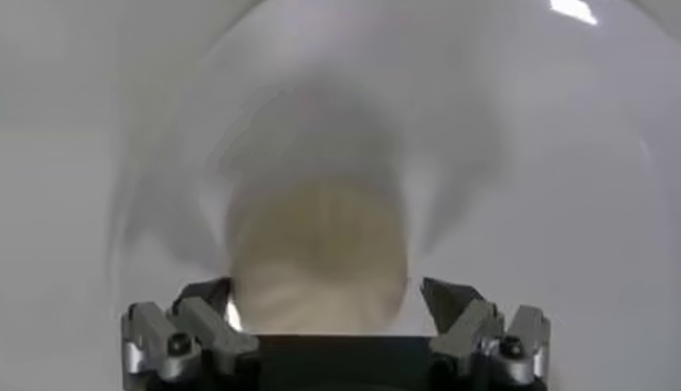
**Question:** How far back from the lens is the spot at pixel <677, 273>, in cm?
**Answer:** 25.8 cm

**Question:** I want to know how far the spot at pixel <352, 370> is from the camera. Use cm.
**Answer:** 15.2 cm

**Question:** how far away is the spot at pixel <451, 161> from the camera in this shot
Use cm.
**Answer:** 25.0 cm

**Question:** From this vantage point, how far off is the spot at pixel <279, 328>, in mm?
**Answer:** 249 mm

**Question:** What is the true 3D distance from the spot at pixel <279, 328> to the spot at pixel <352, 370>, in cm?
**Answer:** 10.3 cm

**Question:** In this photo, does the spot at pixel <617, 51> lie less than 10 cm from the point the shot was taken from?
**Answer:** nope

